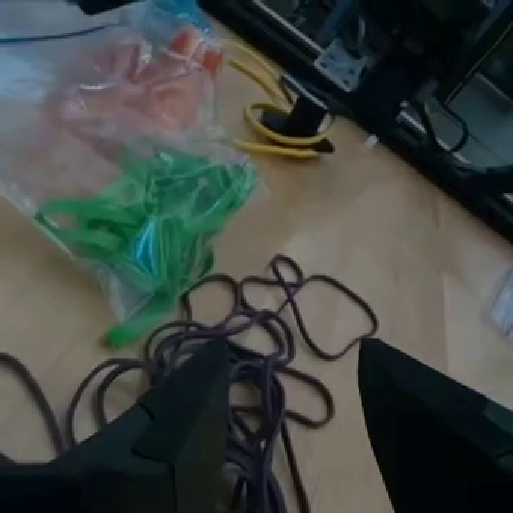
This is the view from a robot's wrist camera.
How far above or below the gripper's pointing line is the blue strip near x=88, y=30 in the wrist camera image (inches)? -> up by 3.6
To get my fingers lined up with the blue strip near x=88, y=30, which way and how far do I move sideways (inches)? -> left by 4.2
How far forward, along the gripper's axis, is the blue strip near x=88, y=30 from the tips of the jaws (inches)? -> 8.5
